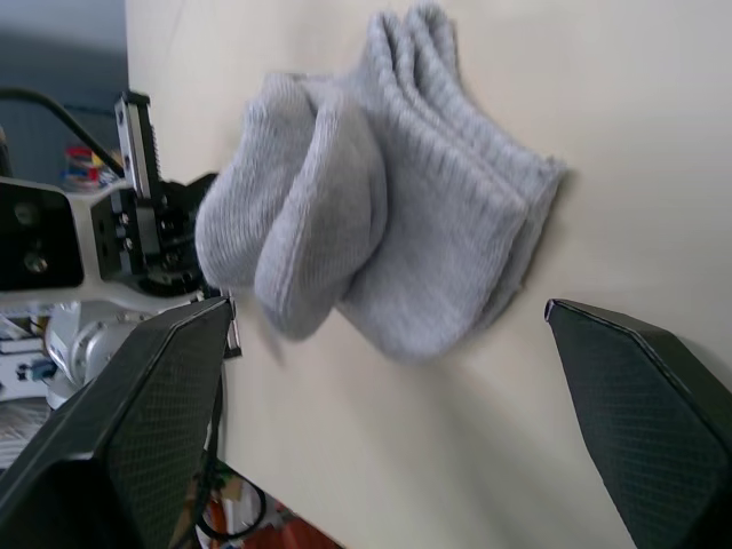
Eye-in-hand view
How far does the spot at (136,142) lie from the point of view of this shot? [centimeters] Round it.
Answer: About 20 centimeters.
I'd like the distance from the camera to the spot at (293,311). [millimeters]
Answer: About 114 millimeters.
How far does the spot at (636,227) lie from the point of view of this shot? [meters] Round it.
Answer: About 0.08 meters.
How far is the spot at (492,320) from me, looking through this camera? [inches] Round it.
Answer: About 5 inches.
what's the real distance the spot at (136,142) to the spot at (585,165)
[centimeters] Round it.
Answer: About 18 centimeters.
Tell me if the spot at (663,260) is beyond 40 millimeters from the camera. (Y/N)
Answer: Y.
